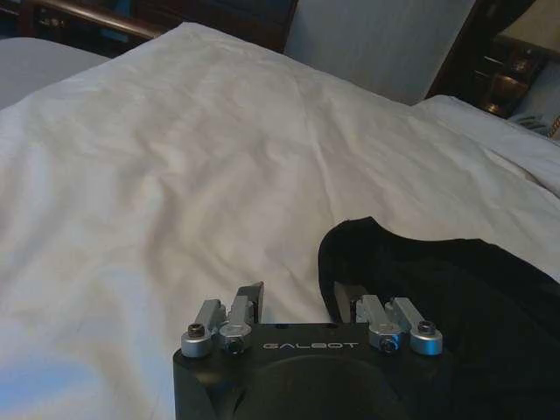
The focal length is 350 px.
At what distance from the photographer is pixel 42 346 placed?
17.3 centimetres

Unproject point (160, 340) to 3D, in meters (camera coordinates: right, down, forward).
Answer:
(-0.068, 0.071, 0.194)

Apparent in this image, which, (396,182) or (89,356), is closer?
(89,356)

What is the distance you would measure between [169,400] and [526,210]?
683mm

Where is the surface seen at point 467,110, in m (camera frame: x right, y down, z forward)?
(0.722, -0.404, 1.328)

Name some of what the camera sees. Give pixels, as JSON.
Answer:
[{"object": "black fabric", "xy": [437, 288]}]

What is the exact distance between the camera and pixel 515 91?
2106 mm

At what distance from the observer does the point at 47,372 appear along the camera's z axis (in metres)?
0.165

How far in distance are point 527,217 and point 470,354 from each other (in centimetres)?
51.9

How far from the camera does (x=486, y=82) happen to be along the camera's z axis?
2.918 metres

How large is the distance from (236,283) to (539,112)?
2591mm

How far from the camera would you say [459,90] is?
3.071 m

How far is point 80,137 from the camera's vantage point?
35.2 cm

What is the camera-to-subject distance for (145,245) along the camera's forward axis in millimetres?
247

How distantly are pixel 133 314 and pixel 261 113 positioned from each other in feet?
1.592

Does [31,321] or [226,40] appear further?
[226,40]

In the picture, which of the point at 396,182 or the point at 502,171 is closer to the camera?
the point at 396,182

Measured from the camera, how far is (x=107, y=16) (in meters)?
1.241
